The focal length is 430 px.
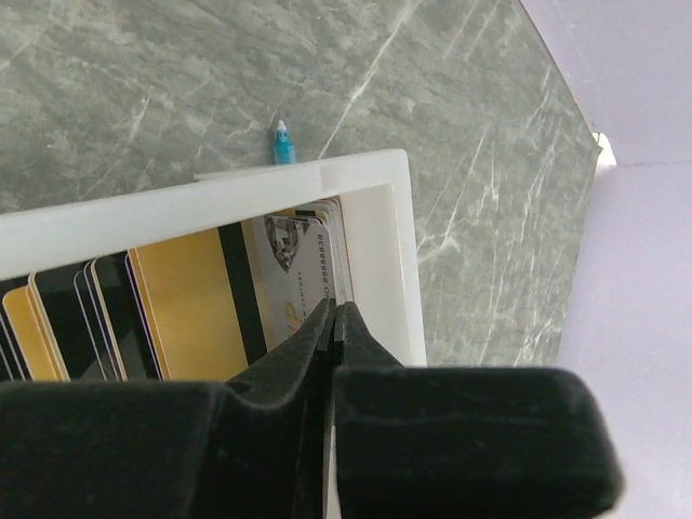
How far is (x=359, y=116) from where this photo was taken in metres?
0.230

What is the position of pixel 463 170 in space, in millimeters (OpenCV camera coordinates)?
(78, -62, 304)

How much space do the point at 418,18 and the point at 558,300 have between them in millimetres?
328

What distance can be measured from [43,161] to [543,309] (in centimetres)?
42.1

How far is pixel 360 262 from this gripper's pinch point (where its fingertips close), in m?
0.016

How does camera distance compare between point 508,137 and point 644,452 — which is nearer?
point 508,137

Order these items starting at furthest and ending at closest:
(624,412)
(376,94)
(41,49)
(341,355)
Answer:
(624,412) → (376,94) → (41,49) → (341,355)

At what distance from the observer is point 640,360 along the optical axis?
464 mm

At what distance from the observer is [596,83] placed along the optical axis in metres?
0.430

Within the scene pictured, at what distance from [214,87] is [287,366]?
134 mm

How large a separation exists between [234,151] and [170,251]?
54 mm

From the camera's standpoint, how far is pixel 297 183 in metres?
0.113

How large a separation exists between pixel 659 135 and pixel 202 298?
0.532 metres

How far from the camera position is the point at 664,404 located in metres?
0.438

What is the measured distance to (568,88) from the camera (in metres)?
0.417

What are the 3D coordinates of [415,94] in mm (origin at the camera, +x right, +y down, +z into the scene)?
(38, -99, 261)

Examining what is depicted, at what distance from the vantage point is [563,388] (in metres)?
0.033

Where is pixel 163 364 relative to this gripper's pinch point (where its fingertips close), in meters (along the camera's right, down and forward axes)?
(-0.068, 0.024, 0.008)

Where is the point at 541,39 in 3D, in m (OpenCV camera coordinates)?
(0.163, -0.189, 0.367)

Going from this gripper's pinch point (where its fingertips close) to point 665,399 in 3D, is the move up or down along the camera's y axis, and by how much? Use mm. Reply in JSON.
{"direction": "down", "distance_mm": 133}

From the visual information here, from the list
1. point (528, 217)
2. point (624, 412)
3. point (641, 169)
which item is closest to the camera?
point (528, 217)

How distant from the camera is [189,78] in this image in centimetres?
16.6

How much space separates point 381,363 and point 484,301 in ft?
0.902

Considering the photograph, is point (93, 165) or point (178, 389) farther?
point (93, 165)

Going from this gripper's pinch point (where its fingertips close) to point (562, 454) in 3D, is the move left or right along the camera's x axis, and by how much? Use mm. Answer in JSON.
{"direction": "right", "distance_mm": 18}

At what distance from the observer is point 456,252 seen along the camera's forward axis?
0.309m

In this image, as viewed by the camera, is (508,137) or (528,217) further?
(528,217)
